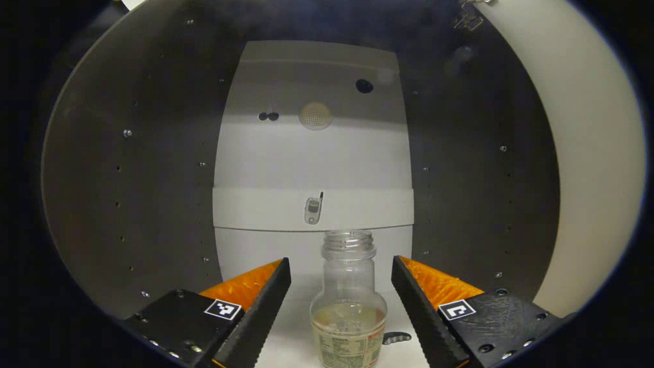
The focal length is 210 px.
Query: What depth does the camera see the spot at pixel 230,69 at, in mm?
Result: 288 millimeters
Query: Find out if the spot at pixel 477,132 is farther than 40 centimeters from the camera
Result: no
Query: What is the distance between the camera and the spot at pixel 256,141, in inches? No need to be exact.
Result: 13 inches
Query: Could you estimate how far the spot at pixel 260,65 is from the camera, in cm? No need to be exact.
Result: 32 centimeters
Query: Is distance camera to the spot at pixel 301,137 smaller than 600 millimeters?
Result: yes
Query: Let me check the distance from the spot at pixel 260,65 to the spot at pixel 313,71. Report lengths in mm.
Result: 105 millimeters
